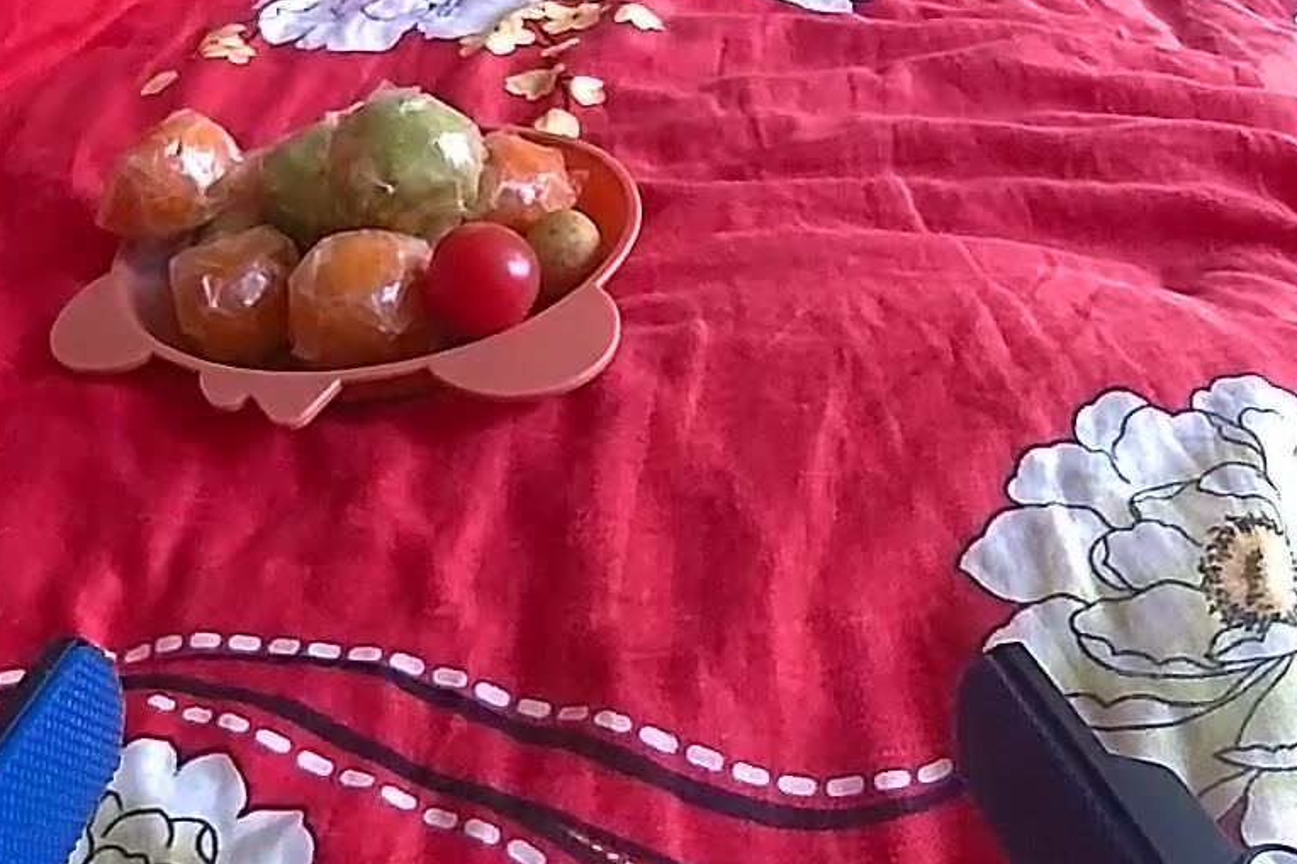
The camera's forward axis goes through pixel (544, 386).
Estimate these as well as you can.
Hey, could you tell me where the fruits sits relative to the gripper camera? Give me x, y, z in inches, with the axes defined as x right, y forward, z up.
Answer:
-1.7, 10.1, 1.2
